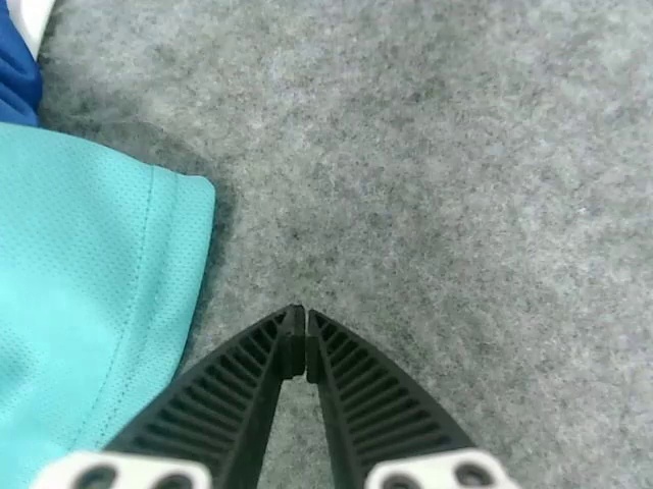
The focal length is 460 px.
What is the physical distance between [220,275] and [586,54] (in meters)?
0.131

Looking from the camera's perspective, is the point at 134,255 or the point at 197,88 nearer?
the point at 134,255

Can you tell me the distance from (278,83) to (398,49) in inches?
1.56

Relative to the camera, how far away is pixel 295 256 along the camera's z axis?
0.142 meters

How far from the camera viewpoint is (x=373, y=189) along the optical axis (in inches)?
5.58

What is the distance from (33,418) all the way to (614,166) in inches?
7.08

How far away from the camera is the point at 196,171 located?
147mm

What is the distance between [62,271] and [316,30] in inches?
4.08

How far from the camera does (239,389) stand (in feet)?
0.313

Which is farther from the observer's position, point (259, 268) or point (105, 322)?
point (259, 268)

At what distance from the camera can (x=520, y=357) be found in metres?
0.133

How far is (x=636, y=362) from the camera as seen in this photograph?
131mm

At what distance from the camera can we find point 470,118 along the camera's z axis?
14.2cm

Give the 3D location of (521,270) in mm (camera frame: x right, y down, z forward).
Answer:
(55, 8, 136)

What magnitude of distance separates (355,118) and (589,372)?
10.2cm

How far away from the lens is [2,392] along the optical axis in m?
0.120

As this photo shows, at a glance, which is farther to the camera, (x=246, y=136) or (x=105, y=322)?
(x=246, y=136)

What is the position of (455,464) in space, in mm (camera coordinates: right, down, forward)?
(19, 35, 73)

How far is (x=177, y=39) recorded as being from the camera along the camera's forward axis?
0.152 meters

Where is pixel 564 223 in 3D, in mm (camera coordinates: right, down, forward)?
(67, -6, 137)

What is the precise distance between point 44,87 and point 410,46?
122 mm
